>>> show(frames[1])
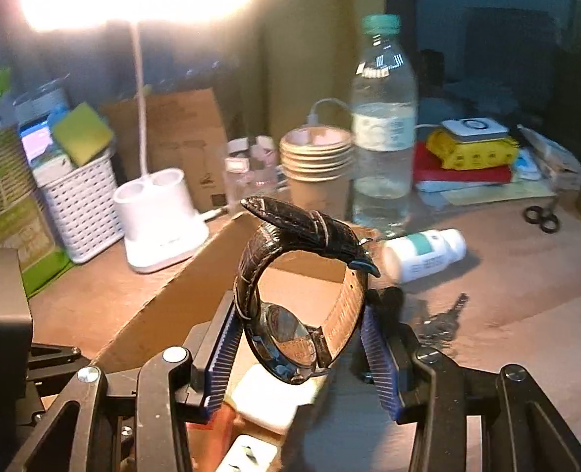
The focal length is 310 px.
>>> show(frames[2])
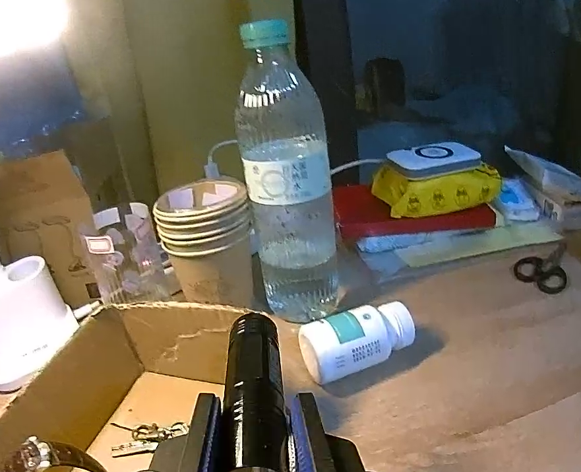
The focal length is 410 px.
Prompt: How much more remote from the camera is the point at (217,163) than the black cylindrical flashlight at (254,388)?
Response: In this image, the point at (217,163) is behind the black cylindrical flashlight at (254,388) by roughly 328 millimetres.

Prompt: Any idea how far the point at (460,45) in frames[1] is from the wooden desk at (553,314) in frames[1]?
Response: Measured point to point, the point at (460,45) in frames[1] and the wooden desk at (553,314) in frames[1] are 510 millimetres apart.

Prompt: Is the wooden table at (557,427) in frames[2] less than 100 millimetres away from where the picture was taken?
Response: Nope

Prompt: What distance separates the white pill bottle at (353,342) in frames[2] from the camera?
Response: Relative to the camera, the white pill bottle at (353,342) in frames[2] sits at a depth of 254 millimetres.

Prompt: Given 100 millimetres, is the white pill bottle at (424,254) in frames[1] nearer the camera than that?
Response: Nope

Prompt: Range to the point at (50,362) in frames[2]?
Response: The distance from the camera to the point at (50,362) in frames[2] is 209 millimetres.

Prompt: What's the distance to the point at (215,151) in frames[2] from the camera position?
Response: The point at (215,151) in frames[2] has a depth from the camera of 440 millimetres.

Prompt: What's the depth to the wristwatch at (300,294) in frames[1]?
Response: Along the camera's viewing axis, the wristwatch at (300,294) in frames[1] is 274 millimetres out.

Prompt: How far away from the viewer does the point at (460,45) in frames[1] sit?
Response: The camera is separated from the point at (460,45) in frames[1] by 439 millimetres.

